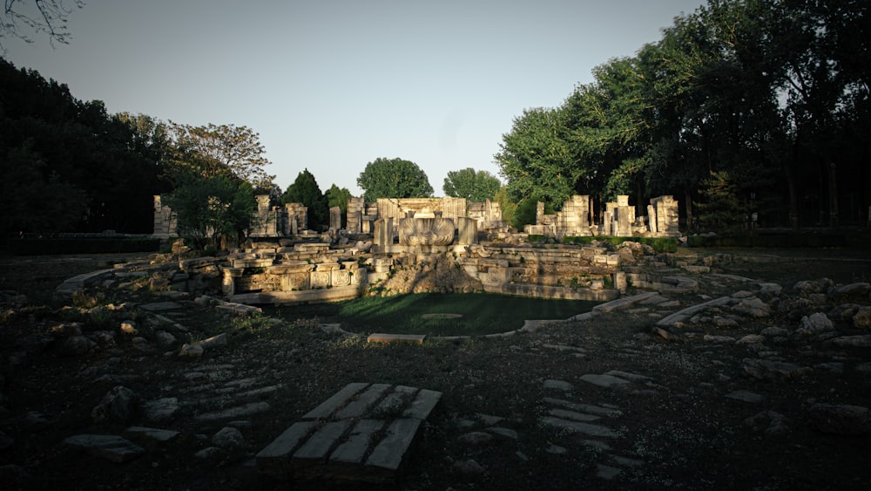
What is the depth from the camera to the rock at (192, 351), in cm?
521.9
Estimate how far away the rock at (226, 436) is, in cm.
300.6
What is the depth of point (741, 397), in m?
3.768
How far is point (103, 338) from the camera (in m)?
5.254
